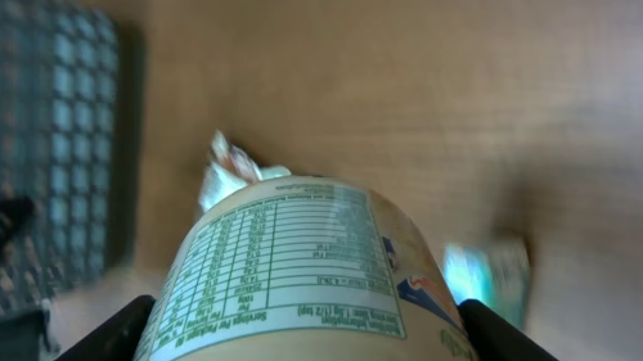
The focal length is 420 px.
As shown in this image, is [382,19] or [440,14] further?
[382,19]

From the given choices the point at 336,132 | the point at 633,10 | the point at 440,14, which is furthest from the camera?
the point at 336,132

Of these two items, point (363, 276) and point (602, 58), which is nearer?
point (363, 276)

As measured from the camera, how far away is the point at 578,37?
0.211 metres

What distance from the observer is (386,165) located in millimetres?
292

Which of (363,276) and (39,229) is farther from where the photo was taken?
(39,229)

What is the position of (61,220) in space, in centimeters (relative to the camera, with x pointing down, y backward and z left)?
(4.5, -47.3, 29.6)

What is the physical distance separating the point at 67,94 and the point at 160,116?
0.323 ft

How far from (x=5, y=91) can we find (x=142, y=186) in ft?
0.604

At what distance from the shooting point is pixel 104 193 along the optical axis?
0.509m

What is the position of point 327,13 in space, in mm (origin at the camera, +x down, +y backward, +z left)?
(-131, -322, -4)

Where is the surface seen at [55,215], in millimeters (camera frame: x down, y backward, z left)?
(39, -468, 299)

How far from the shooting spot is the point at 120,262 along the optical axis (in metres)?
0.592

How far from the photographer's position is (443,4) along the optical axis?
0.850 feet

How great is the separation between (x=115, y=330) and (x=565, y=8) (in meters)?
0.246

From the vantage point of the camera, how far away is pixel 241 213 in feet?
0.292

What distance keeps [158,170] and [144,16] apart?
0.198 metres

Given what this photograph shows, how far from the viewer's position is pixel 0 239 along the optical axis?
233 millimetres

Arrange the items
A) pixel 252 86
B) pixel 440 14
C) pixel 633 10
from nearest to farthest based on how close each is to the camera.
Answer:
1. pixel 633 10
2. pixel 440 14
3. pixel 252 86

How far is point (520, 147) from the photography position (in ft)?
0.765

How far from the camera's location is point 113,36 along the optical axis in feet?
1.564

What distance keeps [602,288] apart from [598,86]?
0.102m
